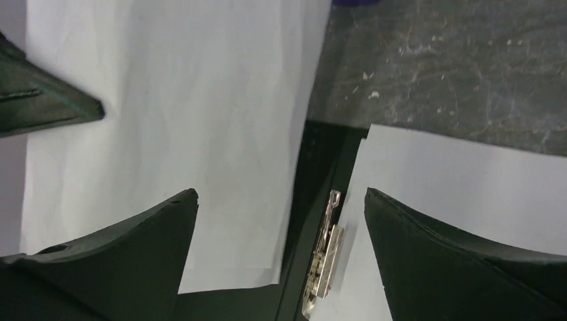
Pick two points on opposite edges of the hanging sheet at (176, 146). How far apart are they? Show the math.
Actual span ≈ 20.6 cm
Edges: (27, 146), (299, 146)
Span in the image = 299 - 27 = 272 px
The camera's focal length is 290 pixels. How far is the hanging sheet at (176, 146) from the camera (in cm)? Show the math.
Distance from the camera = focal length × actual span / span in the image = 290 × 20.6 / 272 = 22.0 cm
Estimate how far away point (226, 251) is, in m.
0.276
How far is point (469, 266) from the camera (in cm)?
6.6
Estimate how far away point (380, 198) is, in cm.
12.7
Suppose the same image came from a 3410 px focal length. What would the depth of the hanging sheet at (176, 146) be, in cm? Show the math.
Distance from the camera = focal length × actual span / span in the image = 3410 × 20.6 / 272 = 258.3 cm
